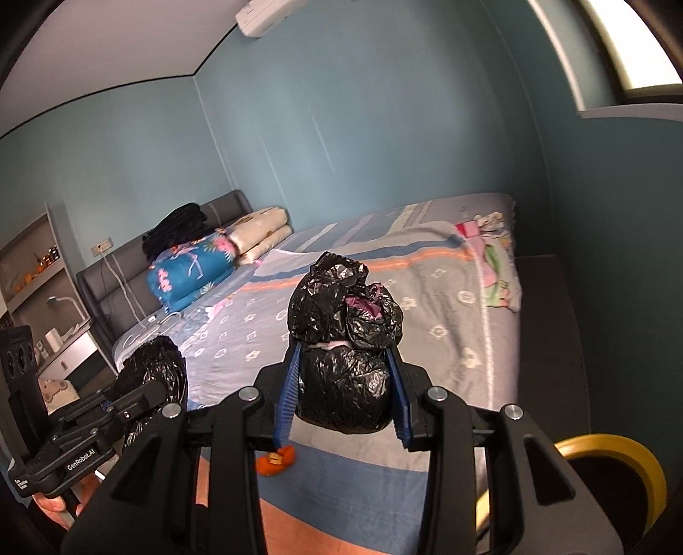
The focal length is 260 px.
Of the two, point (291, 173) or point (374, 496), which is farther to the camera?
point (291, 173)

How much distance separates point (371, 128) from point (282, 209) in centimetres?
109.2

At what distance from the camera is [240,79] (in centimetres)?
176.7

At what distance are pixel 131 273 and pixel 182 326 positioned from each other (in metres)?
0.936

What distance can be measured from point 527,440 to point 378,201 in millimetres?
1895

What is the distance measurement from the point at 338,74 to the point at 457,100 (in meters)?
0.833

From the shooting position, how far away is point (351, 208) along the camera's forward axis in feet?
6.512

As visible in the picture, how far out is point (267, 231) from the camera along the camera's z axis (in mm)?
2064

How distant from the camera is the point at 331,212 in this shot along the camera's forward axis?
2.098 meters

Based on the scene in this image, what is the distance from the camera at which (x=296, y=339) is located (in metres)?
0.111

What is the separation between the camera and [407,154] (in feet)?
5.078

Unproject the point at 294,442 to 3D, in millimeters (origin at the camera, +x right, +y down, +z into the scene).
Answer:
(-89, 300, 402)

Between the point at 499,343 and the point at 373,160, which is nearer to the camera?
the point at 499,343

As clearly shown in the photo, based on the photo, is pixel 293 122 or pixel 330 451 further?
pixel 293 122

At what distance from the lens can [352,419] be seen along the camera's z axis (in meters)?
0.094

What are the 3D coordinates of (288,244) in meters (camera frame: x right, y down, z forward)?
(-0.429, -0.249, 1.988)

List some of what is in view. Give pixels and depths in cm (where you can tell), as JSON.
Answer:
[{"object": "orange peel", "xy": [273, 463], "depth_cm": 34.3}, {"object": "yellow-rimmed bin", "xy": [619, 446]}]

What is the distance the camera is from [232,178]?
2.483 meters
